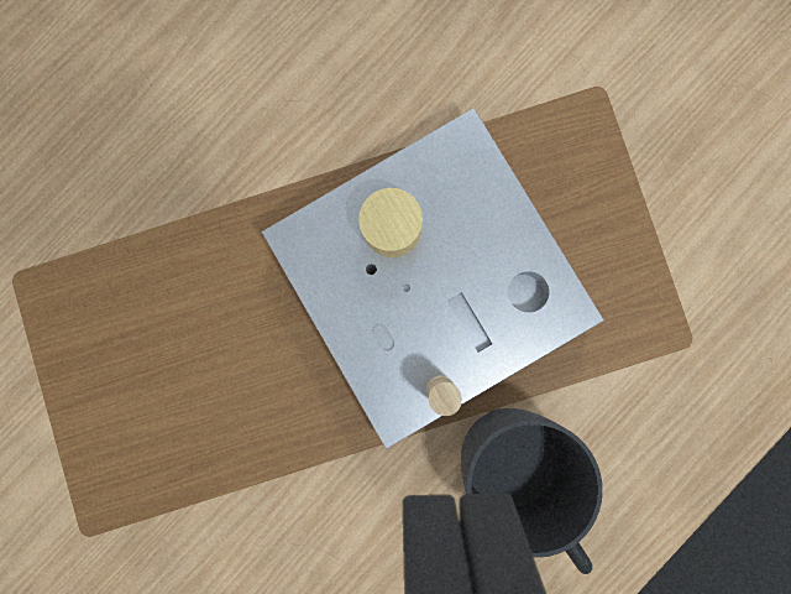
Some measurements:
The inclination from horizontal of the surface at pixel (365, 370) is 0°.
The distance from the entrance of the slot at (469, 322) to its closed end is 1.1 centimetres.
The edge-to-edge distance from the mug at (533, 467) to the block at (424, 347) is 1.9 centimetres.
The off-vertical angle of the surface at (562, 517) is 1°.
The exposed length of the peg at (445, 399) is 5.7 centimetres.
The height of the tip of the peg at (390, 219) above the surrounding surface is 3.4 centimetres.
